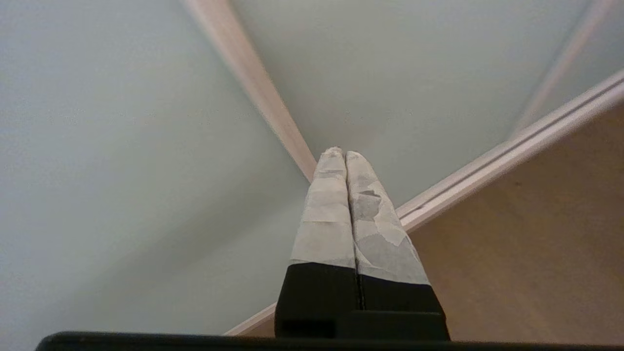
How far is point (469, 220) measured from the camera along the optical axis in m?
0.911

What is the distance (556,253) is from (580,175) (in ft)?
0.833

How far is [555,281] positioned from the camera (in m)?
0.801

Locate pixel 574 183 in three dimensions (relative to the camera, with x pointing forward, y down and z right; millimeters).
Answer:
(894, 19, 754)

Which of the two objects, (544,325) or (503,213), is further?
(503,213)

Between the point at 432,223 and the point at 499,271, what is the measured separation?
0.212 m

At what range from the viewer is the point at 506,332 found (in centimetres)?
77.0

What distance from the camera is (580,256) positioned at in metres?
0.809

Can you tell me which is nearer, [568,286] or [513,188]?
[568,286]

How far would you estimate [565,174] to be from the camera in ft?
2.981

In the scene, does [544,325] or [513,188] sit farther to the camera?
[513,188]

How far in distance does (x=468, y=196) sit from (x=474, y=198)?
0.080ft

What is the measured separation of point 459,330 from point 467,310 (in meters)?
0.057

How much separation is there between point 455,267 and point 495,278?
0.100m

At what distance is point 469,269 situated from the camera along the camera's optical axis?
851 mm

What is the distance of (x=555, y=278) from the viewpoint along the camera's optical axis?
804mm

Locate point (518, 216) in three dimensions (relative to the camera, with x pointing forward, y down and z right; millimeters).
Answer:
(890, 116, 588)

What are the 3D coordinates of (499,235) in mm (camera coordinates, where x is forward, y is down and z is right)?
(876, 167, 525)

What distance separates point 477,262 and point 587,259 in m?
0.266

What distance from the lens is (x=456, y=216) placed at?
36.27 inches

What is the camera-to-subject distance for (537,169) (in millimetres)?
937
